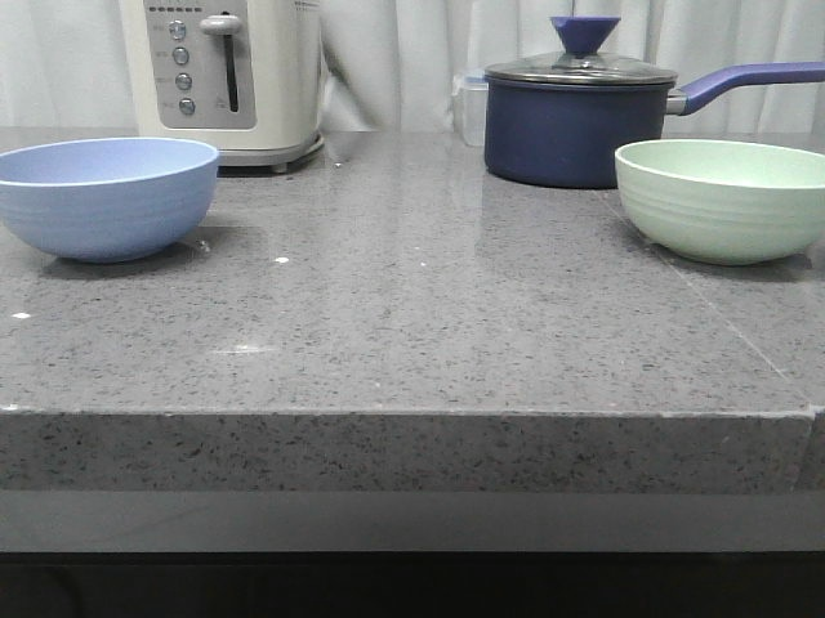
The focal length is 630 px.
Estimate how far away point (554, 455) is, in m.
0.251
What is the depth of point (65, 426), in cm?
24.7
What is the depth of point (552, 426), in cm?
24.6
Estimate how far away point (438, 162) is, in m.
0.845
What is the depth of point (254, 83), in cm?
54.8
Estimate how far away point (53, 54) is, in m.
0.794
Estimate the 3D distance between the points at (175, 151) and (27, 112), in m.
0.532
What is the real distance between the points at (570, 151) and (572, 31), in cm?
11.2
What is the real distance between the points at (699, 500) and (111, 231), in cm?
32.6
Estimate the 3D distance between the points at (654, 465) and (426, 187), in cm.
64.8
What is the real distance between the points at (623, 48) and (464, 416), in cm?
72.8
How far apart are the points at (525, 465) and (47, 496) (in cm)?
21.1
